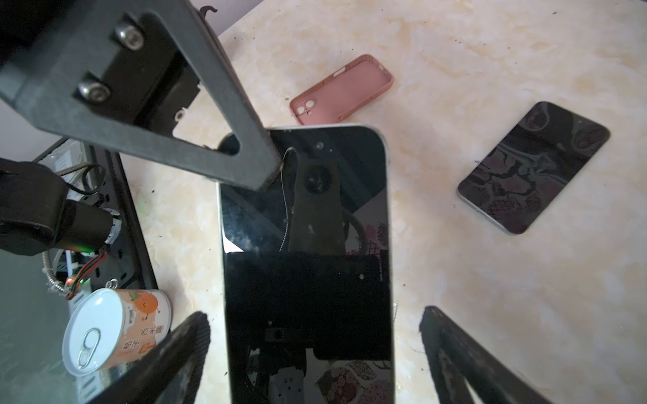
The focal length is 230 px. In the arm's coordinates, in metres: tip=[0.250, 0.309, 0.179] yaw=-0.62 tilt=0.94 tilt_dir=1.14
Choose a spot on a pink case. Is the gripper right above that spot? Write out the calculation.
Pink case: at (341, 89)
Going straight down, the gripper lands at: (350, 314)
Offset right in the image: about 0.009 m (measured parallel to the ground, though from here the point appears left of the landing spot)
Offset up in the image: about 0.288 m
Image right, in the arm's axes = (cos(yaw), sin(yaw)) = (cos(-0.62), sin(-0.62)) = (0.814, -0.581)
Image up, in the arm's axes = (-sin(yaw), cos(yaw)) = (0.581, 0.814)
Move = offset right * image right + offset up * image up = 0.009 * (0.814, -0.581) + 0.288 * (0.581, 0.814) = (0.175, 0.229) m
Target = tip + move = (0.250, 0.309) + (0.175, 0.229) = (0.425, 0.538) m
Length of the move = sqrt(0.175^2 + 0.229^2) = 0.288 m
Lined up (within 0.02 m)? 0.288 >= 0.02, so no
